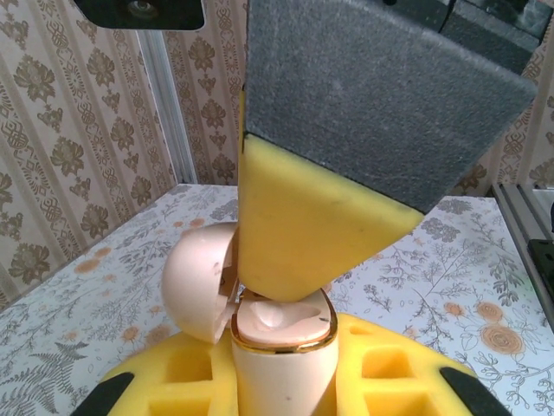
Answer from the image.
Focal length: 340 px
For this image, is the camera closer to the point at x=26, y=388 or not, when compared with the point at x=212, y=356?
nope
For this image, is the camera closer to the point at x=177, y=111 or not, when compared with the point at x=409, y=321?
nope
What's the z-distance of the point at x=135, y=349 from the camera, in cm? Write numbers in words.
forty centimetres
How far would I have to move to get from the point at x=409, y=321 to the point at x=177, y=111 in a straight line, in cm? Write numbers in words.
seventy-one centimetres
what depth is the point at x=104, y=340 at
Measure in cm. Write numbers in words.
forty-two centimetres
